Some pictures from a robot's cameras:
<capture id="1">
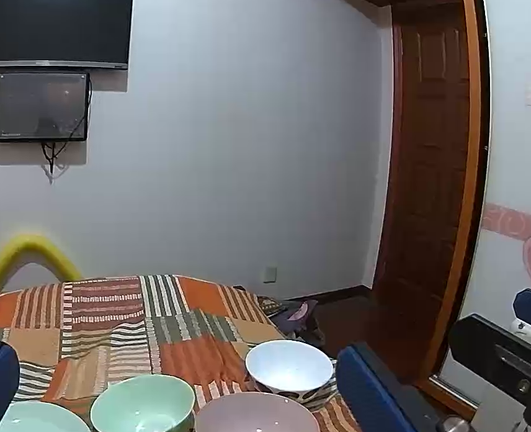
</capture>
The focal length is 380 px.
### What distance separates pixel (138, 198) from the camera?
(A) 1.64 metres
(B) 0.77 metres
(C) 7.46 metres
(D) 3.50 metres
A

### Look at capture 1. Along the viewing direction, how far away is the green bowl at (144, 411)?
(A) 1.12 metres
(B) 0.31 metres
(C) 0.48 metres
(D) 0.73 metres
C

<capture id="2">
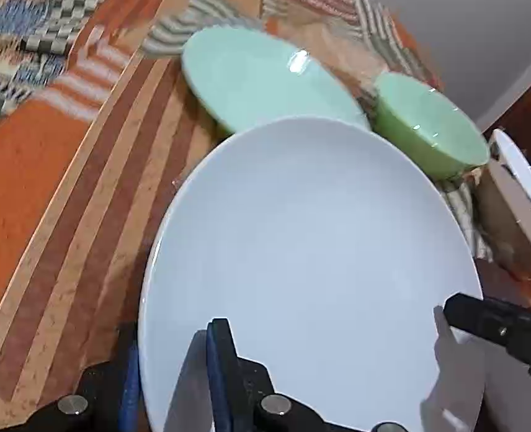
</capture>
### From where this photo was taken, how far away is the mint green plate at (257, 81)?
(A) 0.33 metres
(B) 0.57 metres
A

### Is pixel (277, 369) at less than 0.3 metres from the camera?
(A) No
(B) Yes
B

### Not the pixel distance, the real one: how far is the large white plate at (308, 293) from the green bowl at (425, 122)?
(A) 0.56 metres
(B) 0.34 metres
B

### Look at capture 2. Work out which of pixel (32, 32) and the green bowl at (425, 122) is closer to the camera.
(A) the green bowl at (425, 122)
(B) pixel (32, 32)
B

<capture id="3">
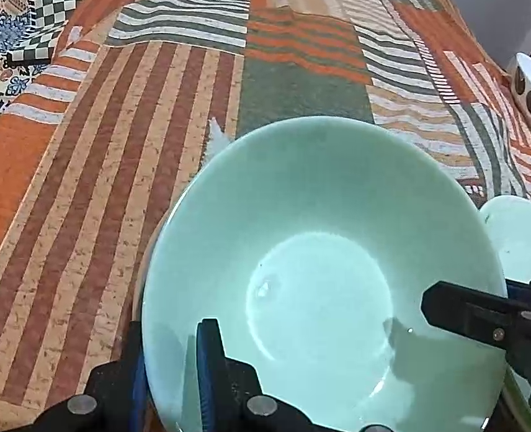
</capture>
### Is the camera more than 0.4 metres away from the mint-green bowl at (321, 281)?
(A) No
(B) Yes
A

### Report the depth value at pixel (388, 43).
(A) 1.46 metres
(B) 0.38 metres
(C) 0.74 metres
B

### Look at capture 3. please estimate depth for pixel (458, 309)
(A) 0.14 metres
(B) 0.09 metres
A

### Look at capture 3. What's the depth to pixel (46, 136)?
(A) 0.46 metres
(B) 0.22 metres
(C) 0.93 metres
B

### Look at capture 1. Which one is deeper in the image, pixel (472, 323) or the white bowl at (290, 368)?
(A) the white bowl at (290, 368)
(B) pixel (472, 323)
A

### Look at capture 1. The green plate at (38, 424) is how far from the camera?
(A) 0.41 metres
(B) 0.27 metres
A

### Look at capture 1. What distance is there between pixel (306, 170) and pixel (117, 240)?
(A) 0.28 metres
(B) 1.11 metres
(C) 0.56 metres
B

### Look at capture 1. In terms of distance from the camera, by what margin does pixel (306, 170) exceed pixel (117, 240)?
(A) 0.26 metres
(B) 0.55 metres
B

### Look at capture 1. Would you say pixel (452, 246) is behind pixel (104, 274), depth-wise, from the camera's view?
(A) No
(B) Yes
B

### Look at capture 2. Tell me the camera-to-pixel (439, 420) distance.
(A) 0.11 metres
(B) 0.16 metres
B

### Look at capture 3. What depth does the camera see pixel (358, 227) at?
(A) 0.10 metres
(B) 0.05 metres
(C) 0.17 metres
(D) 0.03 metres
C

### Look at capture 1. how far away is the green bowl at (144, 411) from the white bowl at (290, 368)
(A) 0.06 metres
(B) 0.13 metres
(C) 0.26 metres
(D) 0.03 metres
C

